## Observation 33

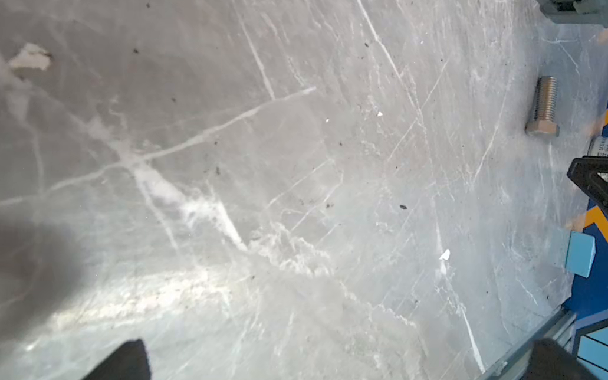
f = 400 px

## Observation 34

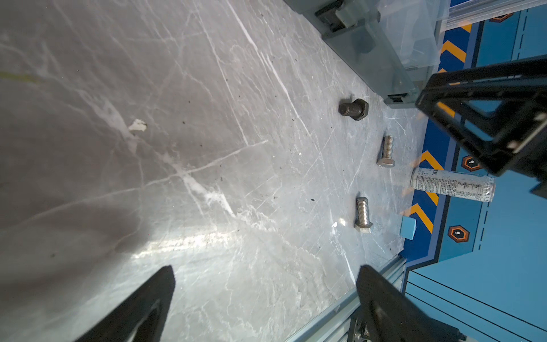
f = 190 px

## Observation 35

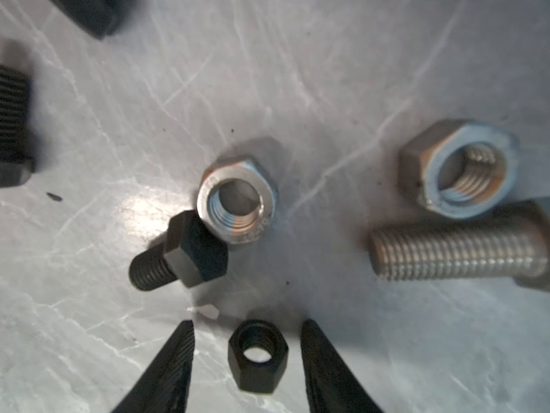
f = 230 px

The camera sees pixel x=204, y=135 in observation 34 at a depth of 4.9 inches.
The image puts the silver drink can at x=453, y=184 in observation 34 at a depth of 18.1 inches.
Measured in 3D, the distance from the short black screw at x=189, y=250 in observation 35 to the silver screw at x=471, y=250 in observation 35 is 3.1 inches.
